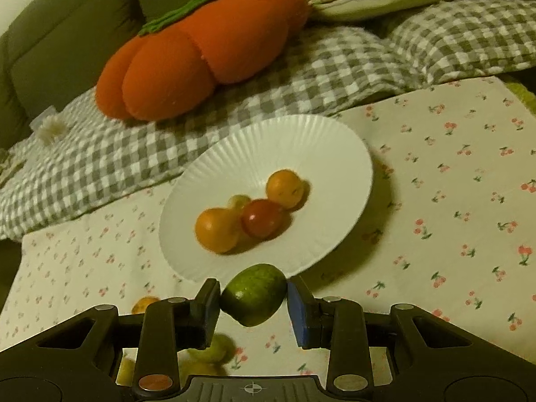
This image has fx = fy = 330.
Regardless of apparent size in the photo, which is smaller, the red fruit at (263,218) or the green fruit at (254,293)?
The green fruit
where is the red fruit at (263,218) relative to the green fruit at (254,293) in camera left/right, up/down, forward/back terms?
Right: 0.7 cm, then up: 2.4 cm, then forward: 16.5 cm
